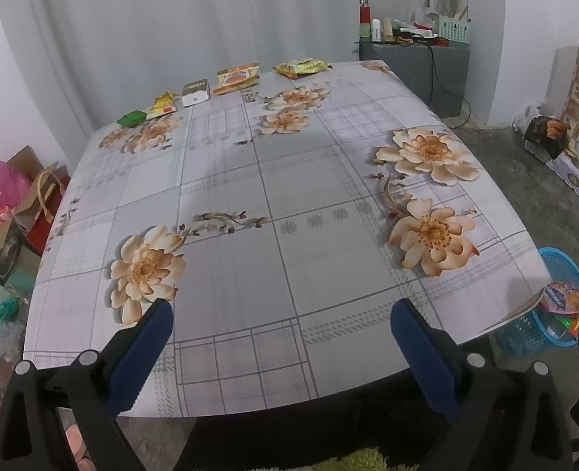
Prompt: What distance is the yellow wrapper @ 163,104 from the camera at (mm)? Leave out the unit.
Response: 470

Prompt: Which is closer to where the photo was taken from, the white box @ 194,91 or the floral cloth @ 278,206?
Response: floral cloth

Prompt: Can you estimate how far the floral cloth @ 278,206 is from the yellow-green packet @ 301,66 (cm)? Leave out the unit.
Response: 36.2

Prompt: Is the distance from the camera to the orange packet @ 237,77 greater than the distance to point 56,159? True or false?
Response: false

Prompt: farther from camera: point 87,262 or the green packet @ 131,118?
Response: green packet @ 131,118

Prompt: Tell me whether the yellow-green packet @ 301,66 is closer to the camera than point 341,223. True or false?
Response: false

